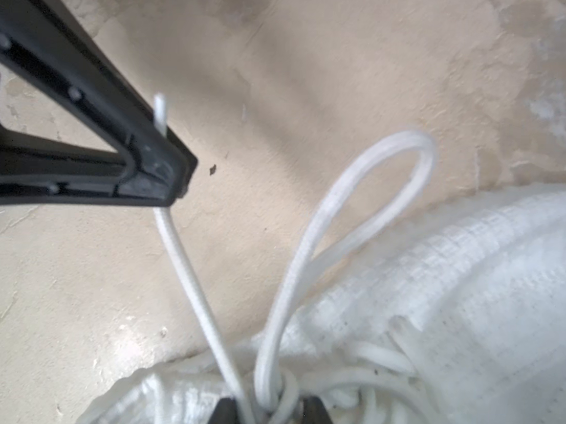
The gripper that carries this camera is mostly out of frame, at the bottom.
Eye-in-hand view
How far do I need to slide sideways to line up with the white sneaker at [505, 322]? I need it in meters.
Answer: 0.084 m right
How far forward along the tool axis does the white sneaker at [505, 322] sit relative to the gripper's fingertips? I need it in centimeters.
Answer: 3.2 cm
